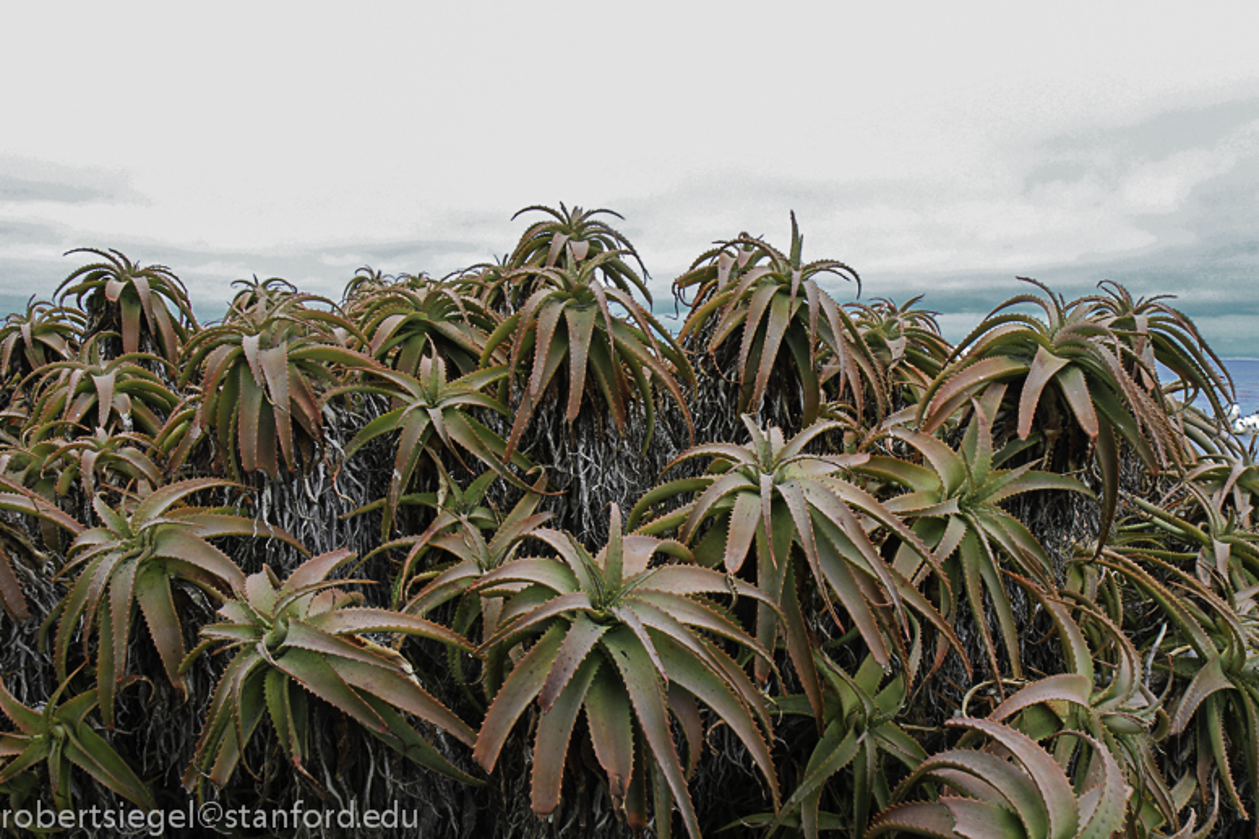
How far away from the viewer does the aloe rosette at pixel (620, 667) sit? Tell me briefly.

Close to 1.56 m.

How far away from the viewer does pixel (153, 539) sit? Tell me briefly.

Close to 2.04 m.

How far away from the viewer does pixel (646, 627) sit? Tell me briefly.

Close to 1.66 m.

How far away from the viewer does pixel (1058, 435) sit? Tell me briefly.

Close to 2.20 m.

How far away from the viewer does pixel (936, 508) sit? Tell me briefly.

Close to 2.03 m.

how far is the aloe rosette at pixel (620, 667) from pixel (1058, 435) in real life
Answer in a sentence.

They're about 1.33 m apart.

